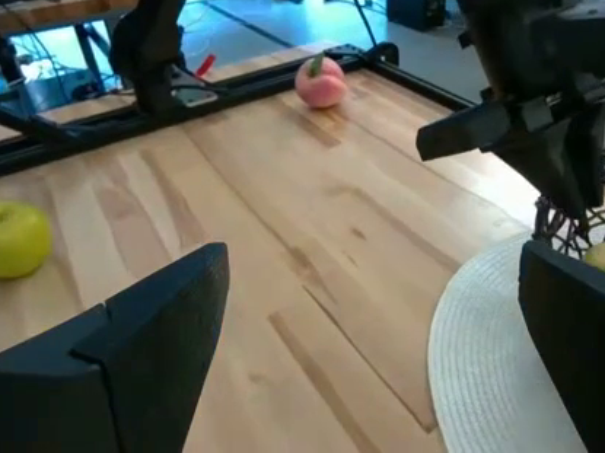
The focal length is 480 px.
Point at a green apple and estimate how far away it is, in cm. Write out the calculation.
Pixel: (2, 233)
Edge pixels: (4, 201), (4, 278)
Apparent size = 278 − 201 = 77 px
Physical size ≈ 7.4 cm
Distance = focal length × physical size ÷ apparent size = 480 × 7.4 ÷ 77 = 46.1 cm
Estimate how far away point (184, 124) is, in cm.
72.6
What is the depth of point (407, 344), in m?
0.383
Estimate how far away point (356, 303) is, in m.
0.421
